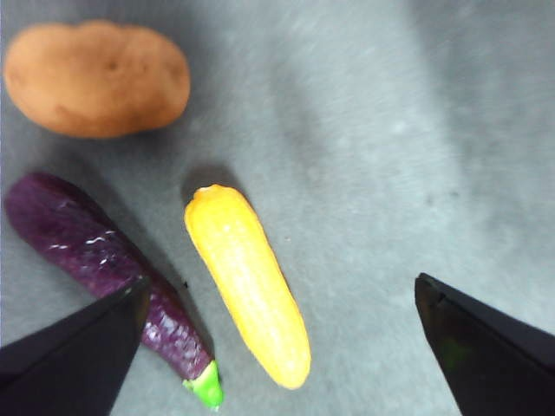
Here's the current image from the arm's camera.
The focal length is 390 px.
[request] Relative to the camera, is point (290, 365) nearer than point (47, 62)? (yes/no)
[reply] no
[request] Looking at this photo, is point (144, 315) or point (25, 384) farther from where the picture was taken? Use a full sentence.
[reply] Seen from the camera, of point (144, 315) and point (25, 384) the further one is point (144, 315).
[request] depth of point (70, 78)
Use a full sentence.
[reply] Point (70, 78) lies at roughly 7.9 in from the camera.
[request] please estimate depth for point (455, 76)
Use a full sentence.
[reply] The z-distance from the camera to point (455, 76) is 12.8 in.
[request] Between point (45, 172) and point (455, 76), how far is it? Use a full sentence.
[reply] Point (455, 76) and point (45, 172) are 12.2 in apart.
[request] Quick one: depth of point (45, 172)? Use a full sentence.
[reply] The z-distance from the camera to point (45, 172) is 9.6 in.
